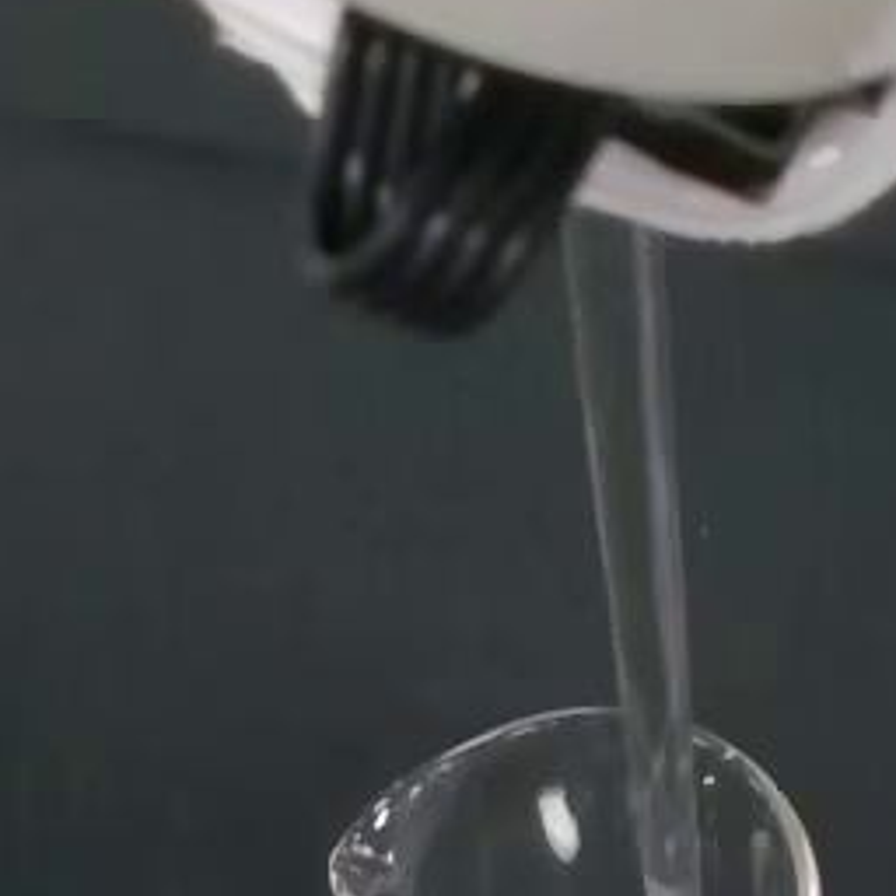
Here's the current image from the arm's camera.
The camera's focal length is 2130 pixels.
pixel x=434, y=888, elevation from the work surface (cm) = 7.5
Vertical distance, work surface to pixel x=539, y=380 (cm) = 0.0
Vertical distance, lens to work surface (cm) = 37.2
